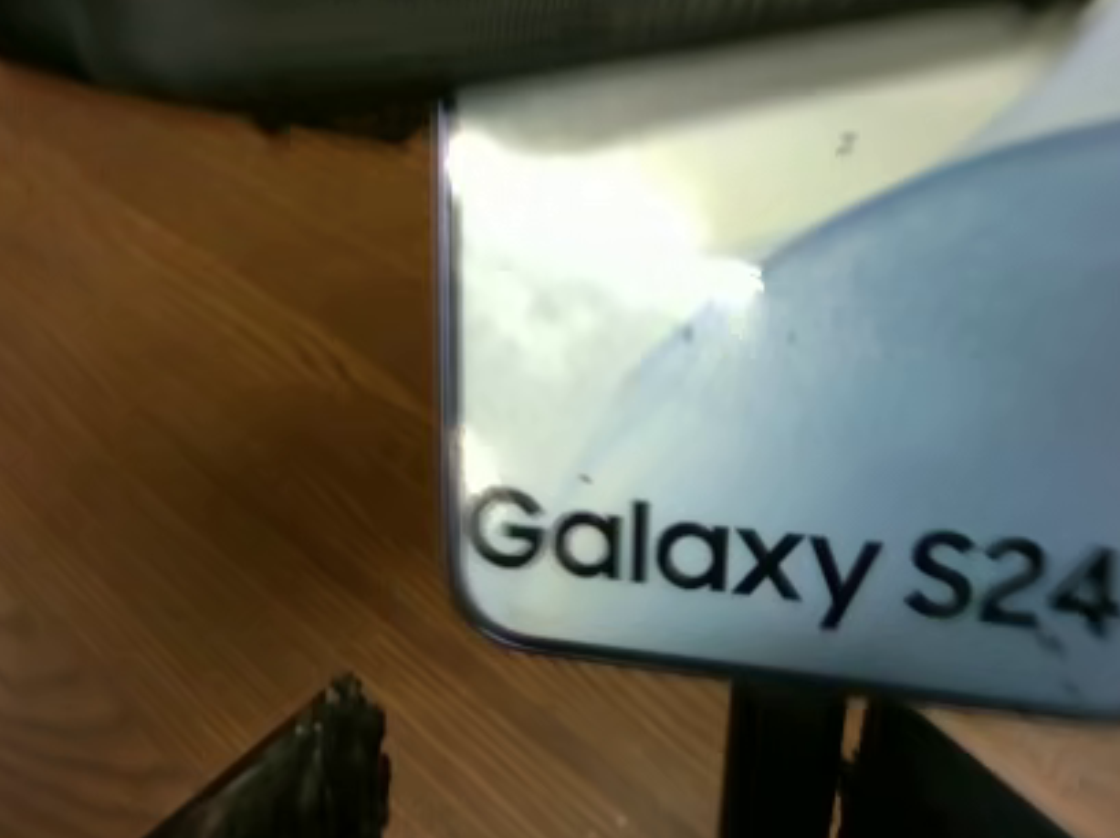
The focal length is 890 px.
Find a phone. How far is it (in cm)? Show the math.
Location: (855, 261)
Opposite edges: (811, 680), (887, 19)
Span in the image = sqrt((887 - 811)^2 + (680 - 19)^2) = 665 px
Real span: about 5.3 cm
Depth = focal length * real span / span in the image = 890 * 5.3 / 665 = 7.1 cm
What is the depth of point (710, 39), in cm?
6.9
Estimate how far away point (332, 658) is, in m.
0.320
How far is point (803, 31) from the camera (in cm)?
6.8
